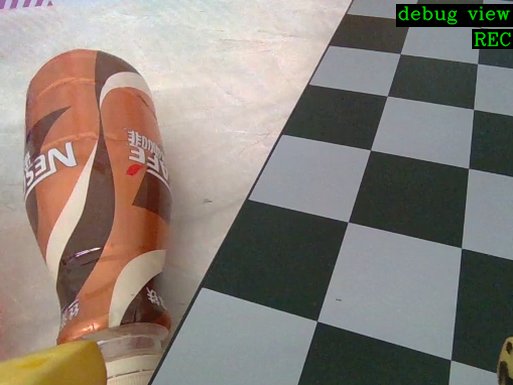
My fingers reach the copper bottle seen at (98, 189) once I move 2.9 in left, 0.6 in up and 2.6 in forward.
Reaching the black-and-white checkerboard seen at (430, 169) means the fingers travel 2.1 in right, 0.7 in up and 3.2 in forward.
